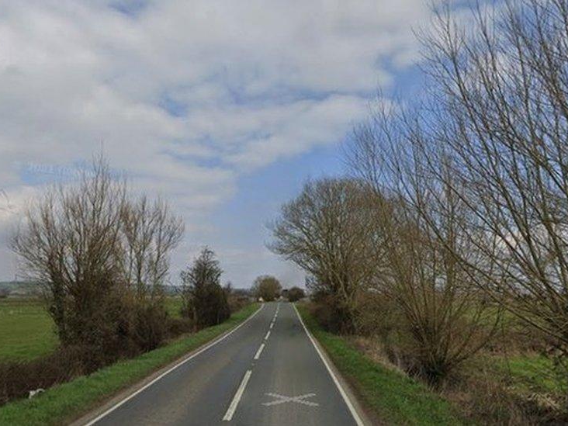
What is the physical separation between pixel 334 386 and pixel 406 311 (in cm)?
482

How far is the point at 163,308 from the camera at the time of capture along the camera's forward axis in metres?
31.9

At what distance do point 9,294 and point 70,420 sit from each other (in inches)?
629

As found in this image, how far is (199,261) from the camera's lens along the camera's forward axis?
4681 centimetres

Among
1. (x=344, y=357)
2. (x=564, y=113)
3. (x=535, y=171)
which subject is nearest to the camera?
(x=564, y=113)

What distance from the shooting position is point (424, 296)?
1724 cm

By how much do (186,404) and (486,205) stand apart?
22.0 feet

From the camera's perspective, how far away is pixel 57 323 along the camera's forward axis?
22.1 meters

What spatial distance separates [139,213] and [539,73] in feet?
119

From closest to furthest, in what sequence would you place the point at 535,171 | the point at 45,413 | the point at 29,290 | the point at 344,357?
the point at 535,171
the point at 45,413
the point at 344,357
the point at 29,290

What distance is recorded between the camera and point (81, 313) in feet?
72.3

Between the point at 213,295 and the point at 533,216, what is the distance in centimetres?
4005

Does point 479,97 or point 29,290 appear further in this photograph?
point 29,290

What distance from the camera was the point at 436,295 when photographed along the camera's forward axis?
1743 centimetres

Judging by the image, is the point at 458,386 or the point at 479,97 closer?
the point at 479,97

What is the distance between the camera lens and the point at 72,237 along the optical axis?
2415 cm

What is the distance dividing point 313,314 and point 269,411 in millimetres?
45777

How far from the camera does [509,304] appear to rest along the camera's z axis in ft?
28.9

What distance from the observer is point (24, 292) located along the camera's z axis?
2633 centimetres

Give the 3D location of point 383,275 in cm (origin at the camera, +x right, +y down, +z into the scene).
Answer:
(345, 218, 2067)

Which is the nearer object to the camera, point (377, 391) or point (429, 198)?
point (377, 391)

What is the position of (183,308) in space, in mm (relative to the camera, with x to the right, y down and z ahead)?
(-8057, 7651, 46669)

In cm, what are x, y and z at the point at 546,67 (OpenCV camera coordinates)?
(323, -180, 748)
